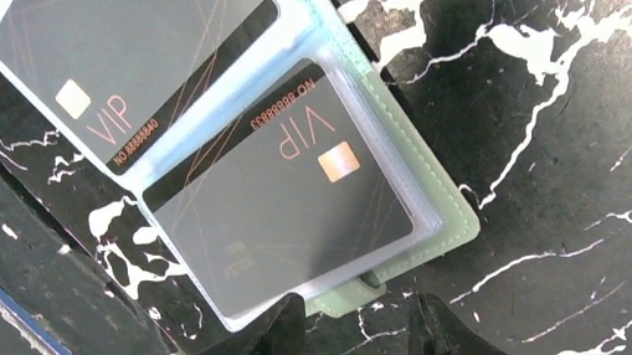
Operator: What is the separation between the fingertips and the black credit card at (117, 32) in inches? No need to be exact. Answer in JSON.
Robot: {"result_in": 4}
